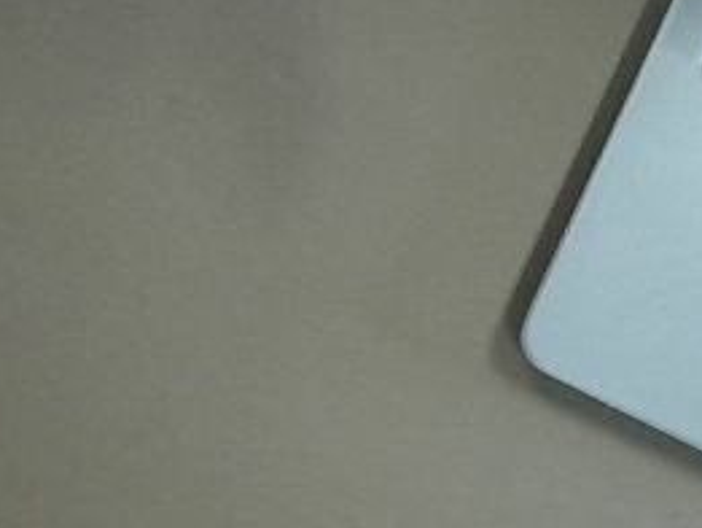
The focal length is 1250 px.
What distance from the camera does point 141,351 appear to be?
0.321m

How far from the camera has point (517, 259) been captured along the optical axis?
334 mm

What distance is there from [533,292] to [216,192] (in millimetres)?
87

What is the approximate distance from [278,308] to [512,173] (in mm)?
72

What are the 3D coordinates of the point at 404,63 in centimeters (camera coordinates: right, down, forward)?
(1.4, -5.3, 33.2)

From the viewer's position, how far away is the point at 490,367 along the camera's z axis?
13.05 inches

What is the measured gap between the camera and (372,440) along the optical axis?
1.073 feet

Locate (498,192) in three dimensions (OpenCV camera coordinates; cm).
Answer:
(4.0, -1.9, 33.4)

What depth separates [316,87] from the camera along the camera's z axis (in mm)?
329

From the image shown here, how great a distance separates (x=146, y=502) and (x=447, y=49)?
5.54 inches

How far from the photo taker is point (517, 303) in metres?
0.333

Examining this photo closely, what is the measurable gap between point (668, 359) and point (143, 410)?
5.50 inches

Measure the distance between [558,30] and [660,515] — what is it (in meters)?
0.135

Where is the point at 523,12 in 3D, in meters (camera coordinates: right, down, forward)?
(0.046, -0.068, 0.337)

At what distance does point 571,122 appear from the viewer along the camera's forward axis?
1.106ft

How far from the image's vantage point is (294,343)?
326mm

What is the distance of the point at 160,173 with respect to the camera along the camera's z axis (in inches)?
12.73

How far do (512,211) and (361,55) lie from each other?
2.24 inches
